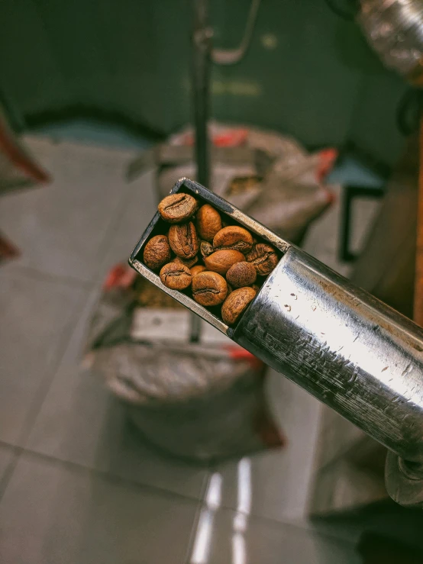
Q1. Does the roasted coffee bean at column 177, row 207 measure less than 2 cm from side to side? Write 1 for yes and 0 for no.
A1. 1

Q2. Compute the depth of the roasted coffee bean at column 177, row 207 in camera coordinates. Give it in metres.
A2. about 0.147 m

